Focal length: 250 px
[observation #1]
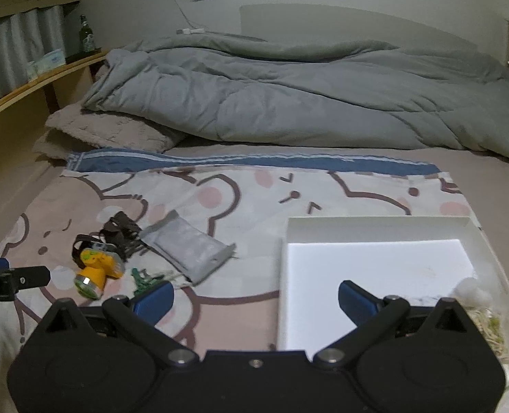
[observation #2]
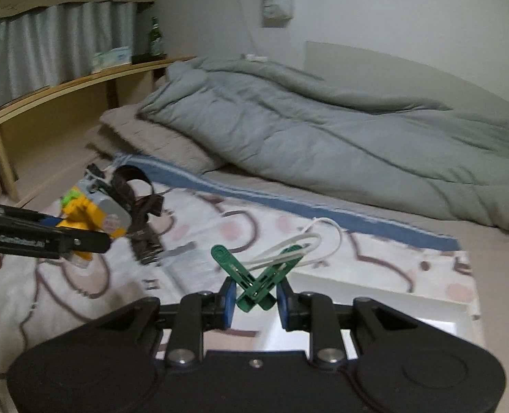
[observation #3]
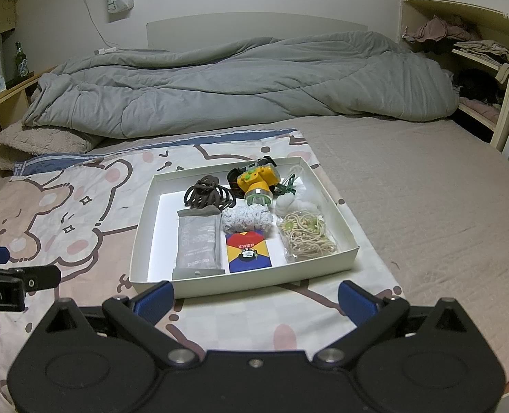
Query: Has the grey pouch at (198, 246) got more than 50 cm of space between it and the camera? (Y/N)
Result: N.
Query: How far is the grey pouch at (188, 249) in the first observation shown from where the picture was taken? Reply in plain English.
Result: From the look of it, the grey pouch at (188, 249) in the first observation shown is 35.5 cm from the camera.
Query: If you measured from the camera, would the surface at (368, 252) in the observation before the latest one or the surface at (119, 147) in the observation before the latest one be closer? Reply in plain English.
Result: Of the surface at (368, 252) in the observation before the latest one and the surface at (119, 147) in the observation before the latest one, nearest the camera position is the surface at (368, 252) in the observation before the latest one.
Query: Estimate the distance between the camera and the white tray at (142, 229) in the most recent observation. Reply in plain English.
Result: Relative to the camera, the white tray at (142, 229) in the most recent observation sits at a depth of 39.2 cm.
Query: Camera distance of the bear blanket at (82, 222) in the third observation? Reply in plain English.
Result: The estimated depth of the bear blanket at (82, 222) in the third observation from the camera is 46.2 cm.
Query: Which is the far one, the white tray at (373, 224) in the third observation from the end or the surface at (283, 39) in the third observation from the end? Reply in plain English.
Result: Between the white tray at (373, 224) in the third observation from the end and the surface at (283, 39) in the third observation from the end, the one lying at greater depth is the surface at (283, 39) in the third observation from the end.
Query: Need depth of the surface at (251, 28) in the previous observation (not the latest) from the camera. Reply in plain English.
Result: Relative to the camera, the surface at (251, 28) in the previous observation (not the latest) sits at a depth of 99.9 cm.
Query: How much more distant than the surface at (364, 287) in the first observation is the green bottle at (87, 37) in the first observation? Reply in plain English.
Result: How much farther the green bottle at (87, 37) in the first observation is than the surface at (364, 287) in the first observation from the camera: 53.7 cm.
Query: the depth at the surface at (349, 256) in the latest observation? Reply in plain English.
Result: The surface at (349, 256) in the latest observation sits 33.4 cm from the camera.
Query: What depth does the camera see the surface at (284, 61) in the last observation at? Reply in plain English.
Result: The image puts the surface at (284, 61) in the last observation at a depth of 86.0 cm.
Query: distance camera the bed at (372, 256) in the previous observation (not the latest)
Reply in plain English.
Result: Along the camera's viewing axis, the bed at (372, 256) in the previous observation (not the latest) is 43.0 cm out.
